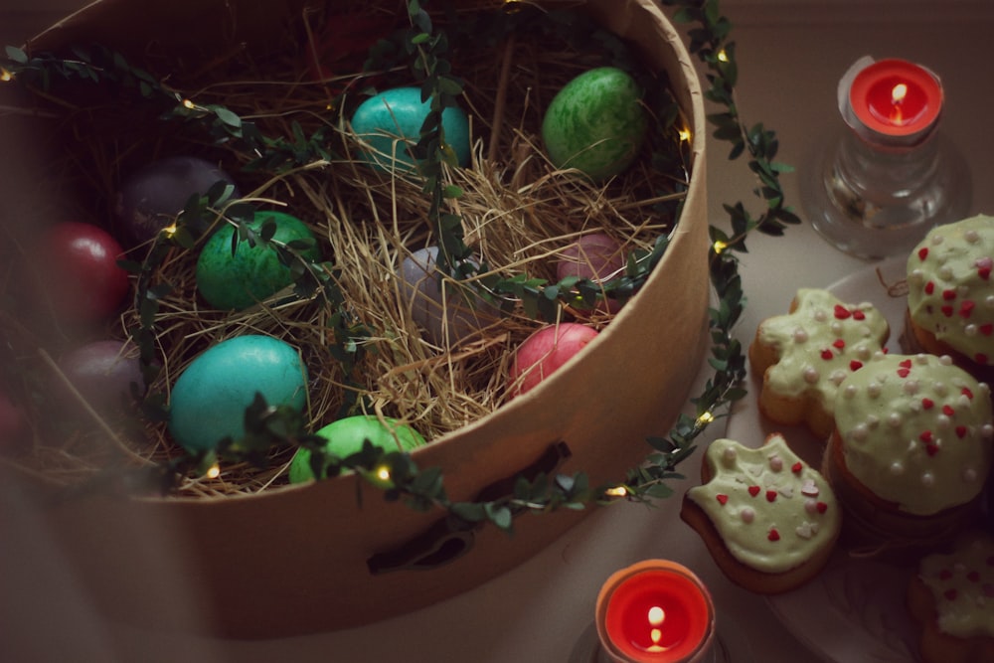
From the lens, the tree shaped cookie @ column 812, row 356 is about 60 centimeters away.
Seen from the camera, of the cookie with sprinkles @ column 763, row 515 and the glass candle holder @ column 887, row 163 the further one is the glass candle holder.
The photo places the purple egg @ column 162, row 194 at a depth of 65 centimeters.
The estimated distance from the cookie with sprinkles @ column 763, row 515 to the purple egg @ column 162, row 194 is 28 centimeters.
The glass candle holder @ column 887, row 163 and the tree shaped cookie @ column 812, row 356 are 11 centimeters apart.
